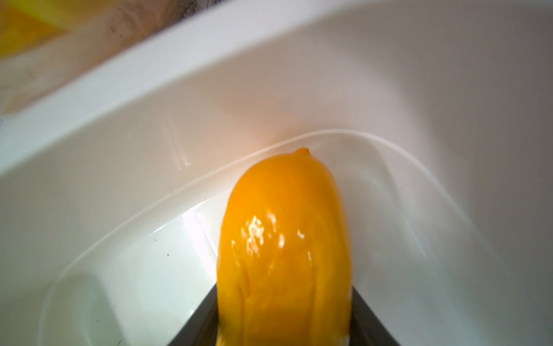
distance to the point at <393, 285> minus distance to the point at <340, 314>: 4.8 cm.
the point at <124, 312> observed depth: 13.0 cm.
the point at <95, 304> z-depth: 13.1 cm.
